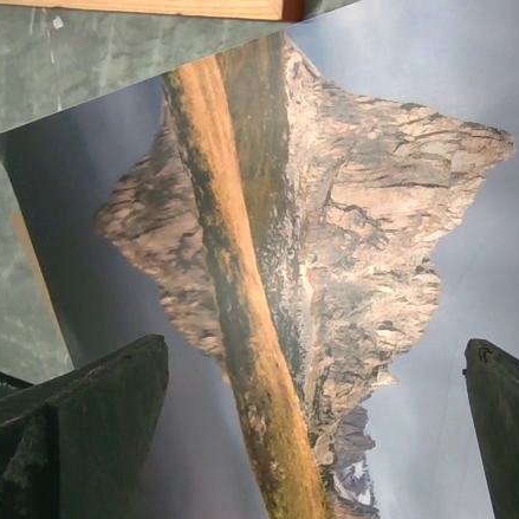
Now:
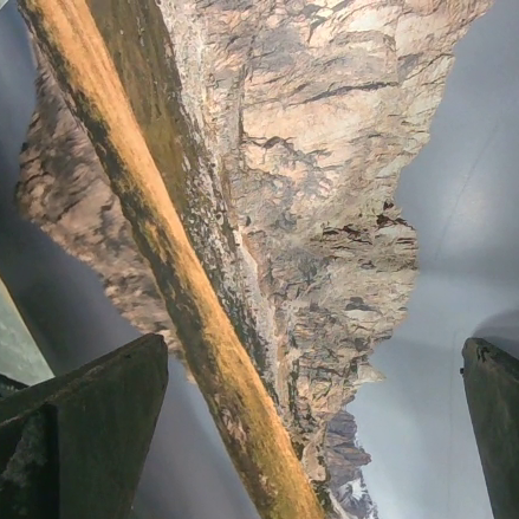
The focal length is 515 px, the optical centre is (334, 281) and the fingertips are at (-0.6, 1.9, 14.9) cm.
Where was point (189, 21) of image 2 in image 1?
[308, 122]
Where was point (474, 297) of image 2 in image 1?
[475, 327]
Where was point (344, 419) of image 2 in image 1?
[359, 413]
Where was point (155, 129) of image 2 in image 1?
[255, 184]
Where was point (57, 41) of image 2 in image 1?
[188, 111]
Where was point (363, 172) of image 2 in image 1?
[413, 236]
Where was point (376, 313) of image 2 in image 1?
[401, 333]
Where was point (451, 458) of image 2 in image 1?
[439, 442]
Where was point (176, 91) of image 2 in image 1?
[282, 163]
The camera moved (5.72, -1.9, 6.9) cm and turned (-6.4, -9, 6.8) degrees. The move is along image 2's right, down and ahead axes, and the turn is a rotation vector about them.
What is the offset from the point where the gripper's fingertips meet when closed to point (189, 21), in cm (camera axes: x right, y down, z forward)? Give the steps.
In image 1: (308, 122)
Lens distortion: small
Corrected for the turn = (308, 122) rotated by (6.4, 9, -6.8) degrees = (367, 56)
Parallax in x = 367 - 189 = 178 px
Pixels from centre = 367 - 334 = 33 px
Depth = (focal length * move right - pixels from centre * move ahead) / parallax = (515 * 5.72 - 33 * 6.9) / 178 = (2945.8 - 227.7) / 178 = 2718.1 / 178 = 15.3 cm
Right of the camera = (x - centre x) * depth / focal length = (189 - 334) * 15.3 / 515 = -4.3 cm
Down from the camera = (y - centre y) * depth / focal length = (21 - 281) * 15.3 / 515 = -7.7 cm
Offset = (right, down, depth) - fingertips = (-4.3, -7.7, 15.3) - (-0.6, 1.9, 14.9) = (-3.7, -9.6, 0.4) cm
Between the fingers? no
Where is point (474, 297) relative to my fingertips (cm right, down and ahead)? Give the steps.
In image 1: (475, 327)
Lens distortion: small
Corrected for the turn = (475, 327) rotated by (6.4, 9, -6.8) degrees = (567, 247)
Parallax in x = 567 - 474 = 93 px
Pixels from centre = 567 - 334 = 233 px
Depth = (focal length * move right - pixels from centre * move ahead) / parallax = (515 * 5.72 - 233 * 6.9) / 93 = (2945.8 - 1607.7) / 93 = 1338.1 / 93 = 14.4 cm
Right of the camera = (x - centre x) * depth / focal length = (474 - 334) * 14.4 / 515 = 3.9 cm
Down from the camera = (y - centre y) * depth / focal length = (297 - 281) * 14.4 / 515 = 0.4 cm
Offset = (right, down, depth) - fingertips = (3.9, 0.4, 14.4) - (-0.6, 1.9, 14.9) = (4.5, -1.5, -0.5) cm
Between the fingers? maybe
